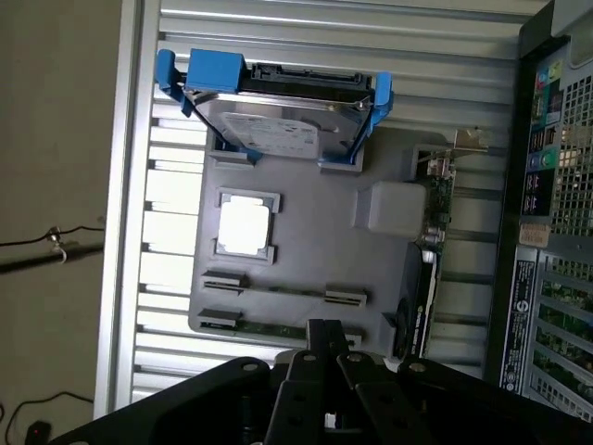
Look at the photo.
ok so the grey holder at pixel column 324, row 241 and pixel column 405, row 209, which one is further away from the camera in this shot The farther one is the grey holder at pixel column 324, row 241.
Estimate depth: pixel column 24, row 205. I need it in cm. 124.4 centimeters, roughly.
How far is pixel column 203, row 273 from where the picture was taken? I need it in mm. Its depth is about 322 millimeters.
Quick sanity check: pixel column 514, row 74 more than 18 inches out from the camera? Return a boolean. False
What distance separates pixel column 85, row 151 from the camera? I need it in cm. Around 121.6 centimeters.
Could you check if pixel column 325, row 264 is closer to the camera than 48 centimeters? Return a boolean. True
